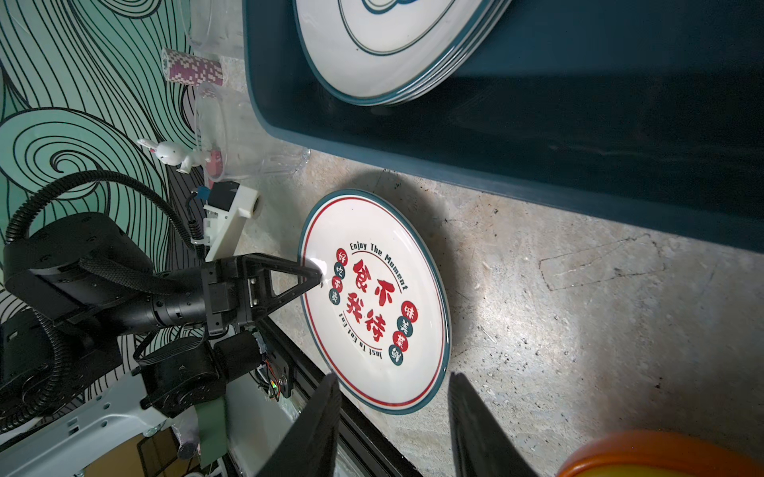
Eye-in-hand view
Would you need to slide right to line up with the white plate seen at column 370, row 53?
no

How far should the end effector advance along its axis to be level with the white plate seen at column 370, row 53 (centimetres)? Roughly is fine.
16

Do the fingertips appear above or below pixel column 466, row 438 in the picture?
above

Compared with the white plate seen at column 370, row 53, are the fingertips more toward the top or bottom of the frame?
bottom

